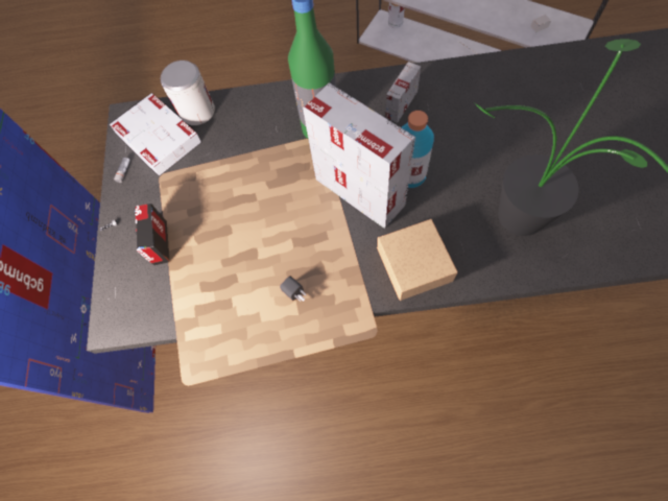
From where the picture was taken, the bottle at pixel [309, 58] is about 2.5 feet away.
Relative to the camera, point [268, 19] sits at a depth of 7.4 feet.
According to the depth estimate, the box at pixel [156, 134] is 3.1 feet from the camera.
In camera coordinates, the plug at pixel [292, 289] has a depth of 2.6 feet.
